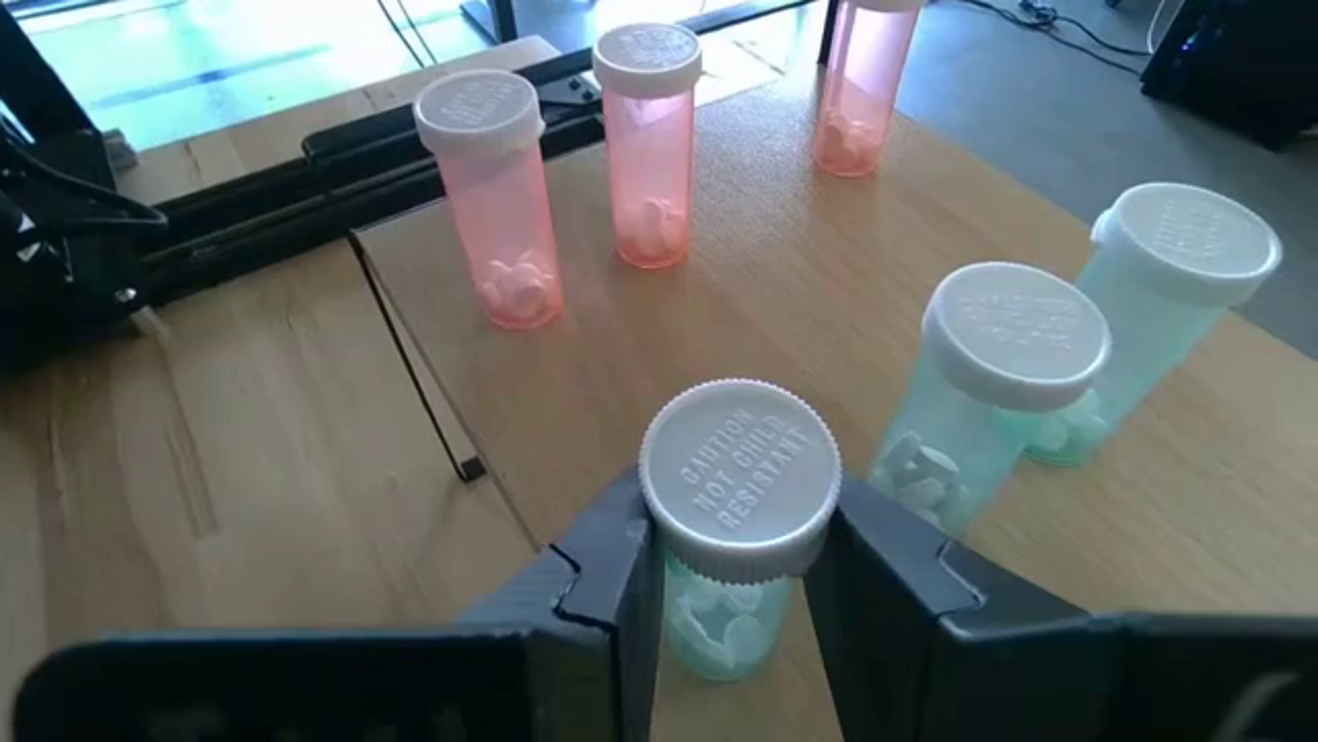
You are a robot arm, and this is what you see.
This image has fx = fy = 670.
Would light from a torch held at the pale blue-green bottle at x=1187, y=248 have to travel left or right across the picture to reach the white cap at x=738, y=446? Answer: left
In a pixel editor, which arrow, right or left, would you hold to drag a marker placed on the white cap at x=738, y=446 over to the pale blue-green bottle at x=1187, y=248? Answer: right
